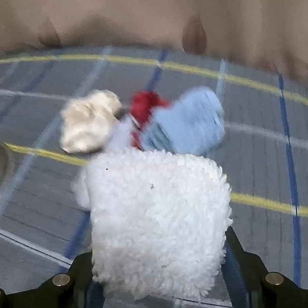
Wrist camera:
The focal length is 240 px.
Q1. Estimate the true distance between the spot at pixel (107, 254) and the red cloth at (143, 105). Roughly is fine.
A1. 21 centimeters

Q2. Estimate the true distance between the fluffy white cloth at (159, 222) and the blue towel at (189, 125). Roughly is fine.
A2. 15 centimeters

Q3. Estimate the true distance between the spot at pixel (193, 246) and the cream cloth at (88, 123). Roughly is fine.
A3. 22 centimeters

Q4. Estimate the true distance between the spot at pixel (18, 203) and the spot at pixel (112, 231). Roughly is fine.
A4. 19 centimeters

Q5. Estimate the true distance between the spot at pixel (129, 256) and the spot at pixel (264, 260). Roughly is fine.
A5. 16 centimeters

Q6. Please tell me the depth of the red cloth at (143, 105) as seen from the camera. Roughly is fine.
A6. 27 centimeters

